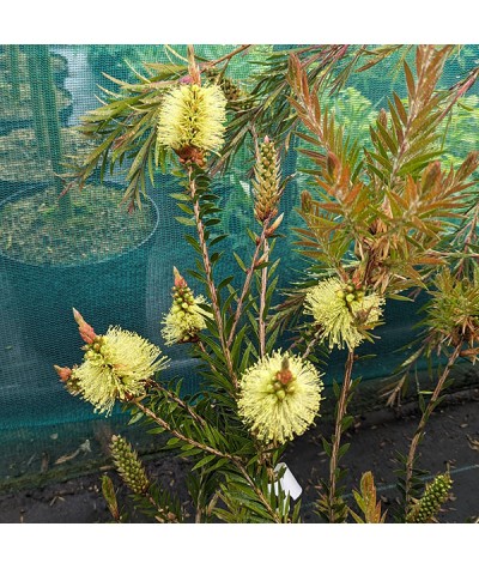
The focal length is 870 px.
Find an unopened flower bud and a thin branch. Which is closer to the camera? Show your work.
Unopened flower bud: pixel (84, 328), depth ≈ 53.4 cm
Thin branch: pixel (211, 276), depth ≈ 61.0 cm
Compare the depths: 53.4 < 61.0
Answer: unopened flower bud
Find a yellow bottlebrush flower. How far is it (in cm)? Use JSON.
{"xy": [114, 369], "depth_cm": 55.0}
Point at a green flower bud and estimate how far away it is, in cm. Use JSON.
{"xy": [128, 465], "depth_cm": 72.2}
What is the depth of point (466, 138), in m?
1.031
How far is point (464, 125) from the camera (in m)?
1.026
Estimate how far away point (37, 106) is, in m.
0.899
